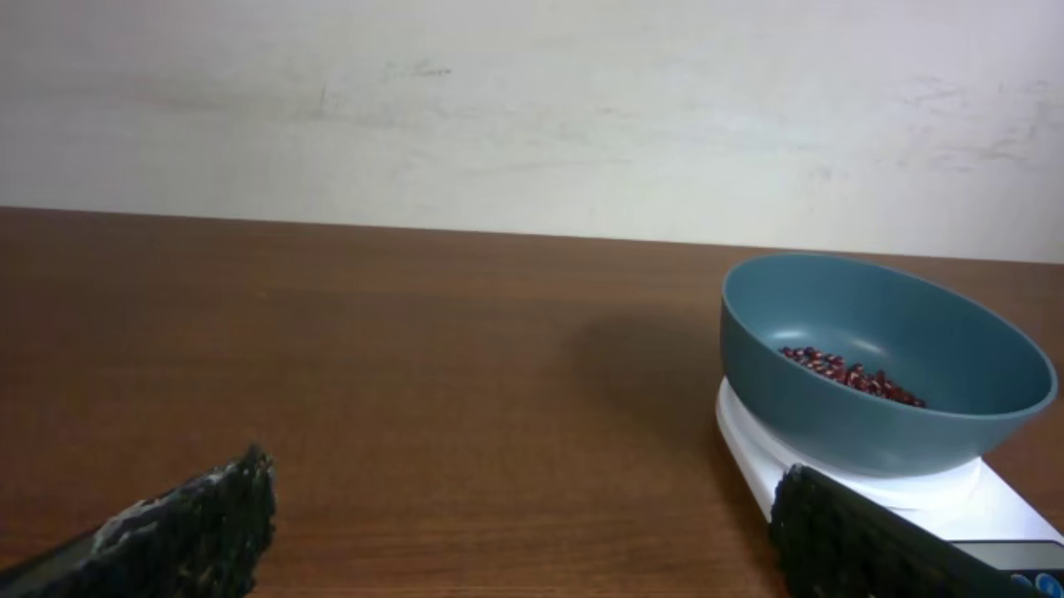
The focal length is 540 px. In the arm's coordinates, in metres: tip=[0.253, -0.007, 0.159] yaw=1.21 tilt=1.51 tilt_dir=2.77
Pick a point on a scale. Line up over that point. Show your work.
Scale: pixel (931, 489)
Going straight down, the gripper lands: below the picture
Gap right in the picture ≈ 0.227 m
Gap up in the picture ≈ 0.135 m
Picture right, in the arm's axes = (cos(yaw), sin(yaw)) = (cos(1.21), sin(1.21)) = (0.353, 0.936)
Picture up, in the arm's axes = (-sin(yaw), cos(yaw)) = (-0.936, 0.353)
Move = gap right × picture right + gap up × picture up = 0.227 × (0.353, 0.936) + 0.135 × (-0.936, 0.353) = (-0.046, 0.260) m
New position = tip + move = (0.253, -0.007) + (-0.046, 0.260) = (0.207, 0.253) m
Length of the move = √((-0.046)² + 0.260²) = 0.264 m
Lined up before the move (within 0.02 m)? 0.264 ≥ 0.02, so no
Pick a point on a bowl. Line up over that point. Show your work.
Bowl: pixel (880, 359)
Going straight down, the gripper lands: below the picture
Gap right in the picture ≈ 0.250 m
Gap up in the picture ≈ 0.235 m
Picture right, in the arm's axes = (cos(yaw), sin(yaw)) = (cos(1.21), sin(1.21)) = (0.353, 0.936)
Picture up, in the arm's axes = (-sin(yaw), cos(yaw)) = (-0.936, 0.353)
Move = gap right × picture right + gap up × picture up = 0.250 × (0.353, 0.936) + 0.235 × (-0.936, 0.353) = (-0.132, 0.317) m
New position = tip + move = (0.253, -0.007) + (-0.132, 0.317) = (0.121, 0.310) m
Length of the move = √((-0.132)² + 0.317²) = 0.343 m
Lined up before the move (within 0.02 m)? 0.343 ≥ 0.02, so no
